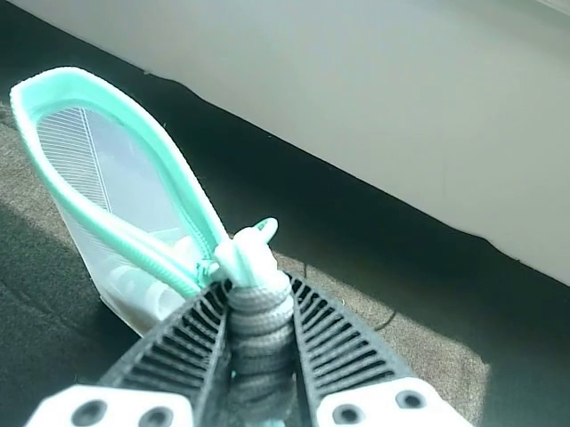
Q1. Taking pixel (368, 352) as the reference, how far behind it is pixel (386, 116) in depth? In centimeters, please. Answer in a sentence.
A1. I'd say 31.4 cm.

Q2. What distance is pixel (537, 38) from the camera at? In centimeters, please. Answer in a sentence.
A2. It's 30.2 cm away.

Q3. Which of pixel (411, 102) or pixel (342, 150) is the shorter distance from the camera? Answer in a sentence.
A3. It looks like pixel (411, 102) is nearer.

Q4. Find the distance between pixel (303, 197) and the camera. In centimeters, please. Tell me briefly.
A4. Depth: 45.9 cm.

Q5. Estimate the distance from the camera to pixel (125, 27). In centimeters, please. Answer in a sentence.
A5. Its depth is about 48.0 cm.

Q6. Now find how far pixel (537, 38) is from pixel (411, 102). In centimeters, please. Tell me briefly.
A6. Estimated: 11.0 cm.

